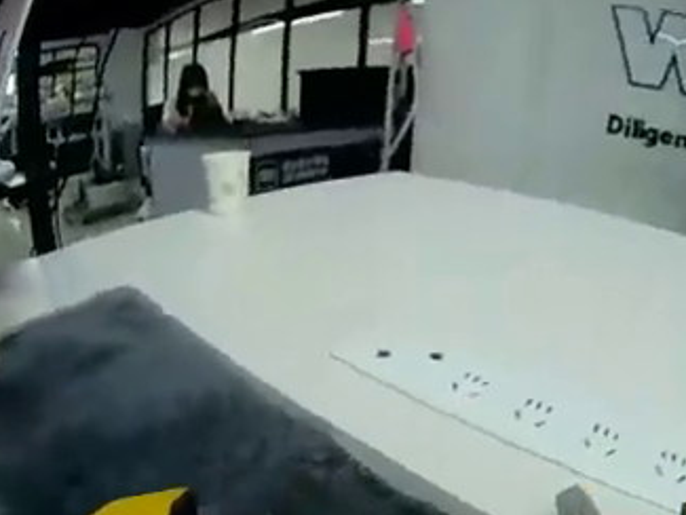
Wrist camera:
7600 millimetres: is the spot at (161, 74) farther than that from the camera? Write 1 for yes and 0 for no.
0
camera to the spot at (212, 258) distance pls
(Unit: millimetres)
465 millimetres
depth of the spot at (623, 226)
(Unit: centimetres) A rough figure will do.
61 centimetres
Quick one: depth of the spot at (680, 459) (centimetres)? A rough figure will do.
17 centimetres
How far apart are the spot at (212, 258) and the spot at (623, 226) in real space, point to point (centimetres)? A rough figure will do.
61 centimetres
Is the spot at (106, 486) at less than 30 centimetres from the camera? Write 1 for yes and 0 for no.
1
